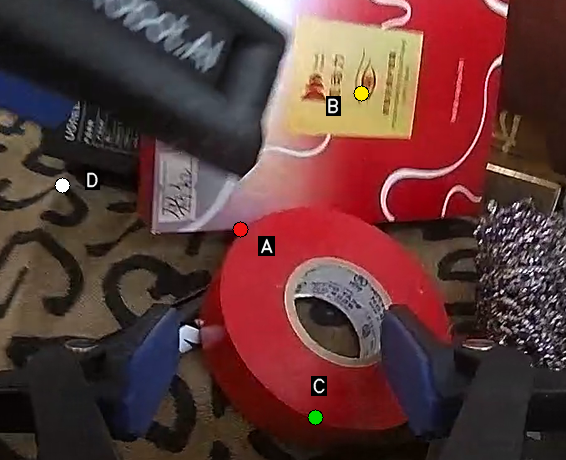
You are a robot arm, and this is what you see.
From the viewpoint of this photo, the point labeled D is 22.4cm away.
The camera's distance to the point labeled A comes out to 20.0cm.
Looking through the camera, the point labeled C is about 15.3cm away.
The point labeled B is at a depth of 20.4cm.
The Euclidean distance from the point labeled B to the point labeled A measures 6.1cm.
